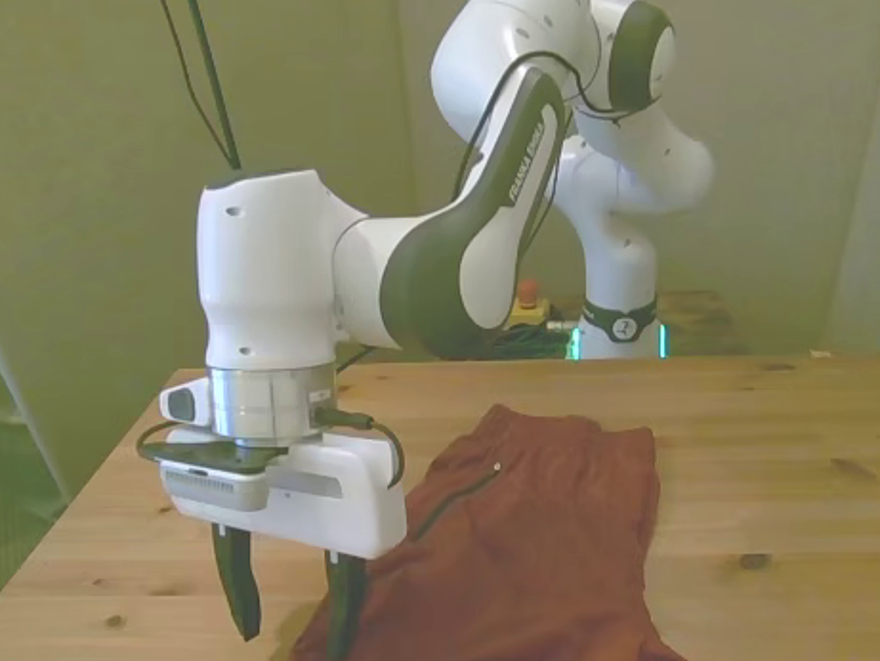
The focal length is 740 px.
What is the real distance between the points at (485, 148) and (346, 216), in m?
0.114
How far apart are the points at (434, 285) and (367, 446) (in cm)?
11.4
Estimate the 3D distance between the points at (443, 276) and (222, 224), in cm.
14.0
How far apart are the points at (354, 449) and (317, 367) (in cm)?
6.4
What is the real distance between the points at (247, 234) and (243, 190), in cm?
2.7
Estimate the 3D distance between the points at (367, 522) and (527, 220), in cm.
25.1
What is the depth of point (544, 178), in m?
0.577
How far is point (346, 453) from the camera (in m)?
0.484
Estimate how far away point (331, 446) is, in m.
0.490
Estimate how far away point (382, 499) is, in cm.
49.1
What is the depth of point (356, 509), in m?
0.488
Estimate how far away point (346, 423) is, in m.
0.495
